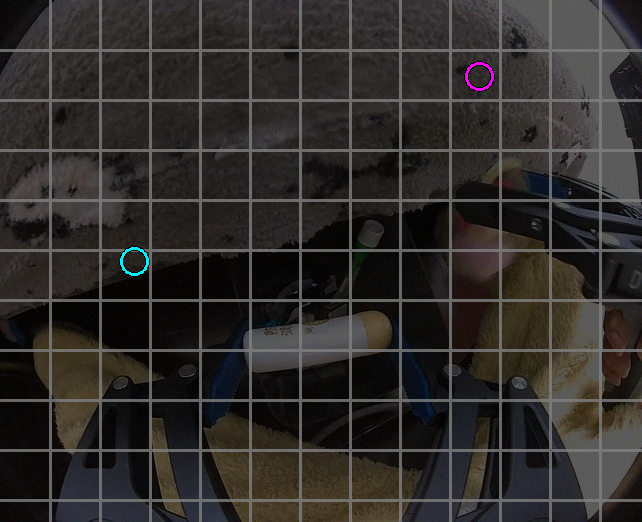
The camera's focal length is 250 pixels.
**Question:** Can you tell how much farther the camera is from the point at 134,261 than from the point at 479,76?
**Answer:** About 1.7 inches.

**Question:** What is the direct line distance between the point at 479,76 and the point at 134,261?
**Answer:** They're about 10.3 inches apart.

